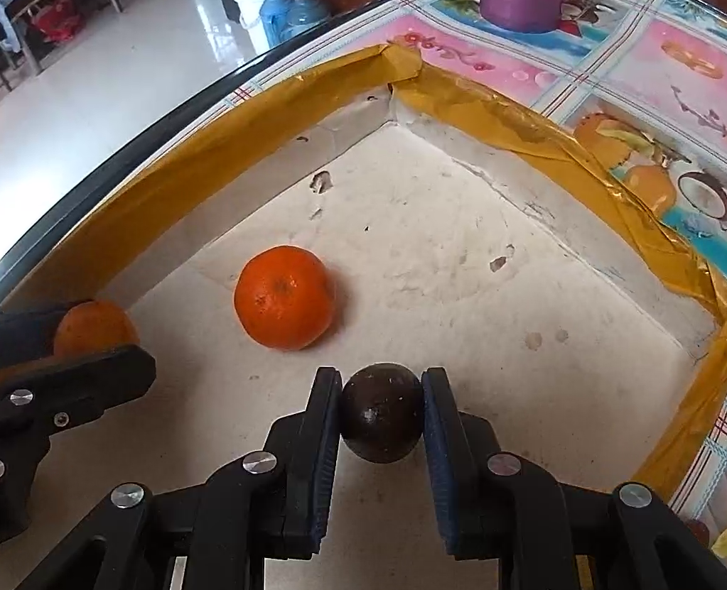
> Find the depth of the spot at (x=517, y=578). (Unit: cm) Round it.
5 centimetres
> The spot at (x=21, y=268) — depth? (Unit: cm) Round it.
20 centimetres
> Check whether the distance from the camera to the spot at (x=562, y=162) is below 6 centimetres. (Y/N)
N
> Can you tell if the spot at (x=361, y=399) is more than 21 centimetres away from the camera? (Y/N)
N
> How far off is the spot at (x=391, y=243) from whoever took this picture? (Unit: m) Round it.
0.17 metres
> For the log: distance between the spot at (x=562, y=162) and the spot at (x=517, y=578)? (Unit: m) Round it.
0.13 metres
